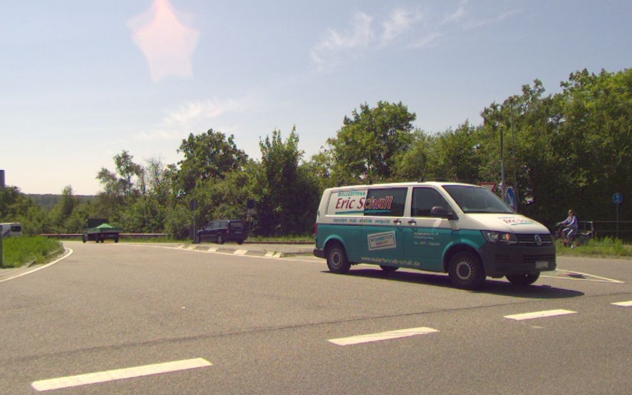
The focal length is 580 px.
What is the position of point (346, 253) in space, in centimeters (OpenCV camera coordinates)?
(63, 118, 1285)

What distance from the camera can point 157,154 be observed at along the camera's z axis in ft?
207

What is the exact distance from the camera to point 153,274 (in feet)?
38.1

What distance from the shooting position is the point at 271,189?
4033 centimetres

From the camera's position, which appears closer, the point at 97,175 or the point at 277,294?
the point at 277,294

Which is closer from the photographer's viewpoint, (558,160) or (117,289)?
(117,289)

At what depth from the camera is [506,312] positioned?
316 inches

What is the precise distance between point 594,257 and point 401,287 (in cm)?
982

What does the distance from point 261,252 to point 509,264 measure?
35.7ft

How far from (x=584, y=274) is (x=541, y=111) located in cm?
2795

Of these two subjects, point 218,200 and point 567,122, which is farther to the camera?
point 218,200

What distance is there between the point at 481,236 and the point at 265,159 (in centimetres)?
3119

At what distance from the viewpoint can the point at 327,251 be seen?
1340 cm

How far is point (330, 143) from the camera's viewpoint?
4771 centimetres

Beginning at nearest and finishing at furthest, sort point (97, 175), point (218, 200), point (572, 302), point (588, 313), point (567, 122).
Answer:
point (588, 313) < point (572, 302) < point (567, 122) < point (218, 200) < point (97, 175)

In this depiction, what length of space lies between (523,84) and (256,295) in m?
38.8

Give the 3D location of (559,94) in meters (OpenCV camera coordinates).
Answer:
(17.99, -7.41, 46.16)

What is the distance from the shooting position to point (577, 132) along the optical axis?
126 feet

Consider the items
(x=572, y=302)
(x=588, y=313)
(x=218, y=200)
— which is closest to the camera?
(x=588, y=313)

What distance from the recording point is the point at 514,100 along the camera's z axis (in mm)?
44573

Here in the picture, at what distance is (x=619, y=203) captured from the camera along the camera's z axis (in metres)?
37.2

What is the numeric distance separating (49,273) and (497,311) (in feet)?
29.3

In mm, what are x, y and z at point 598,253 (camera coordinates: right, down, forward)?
(9187, 1768, 20461)
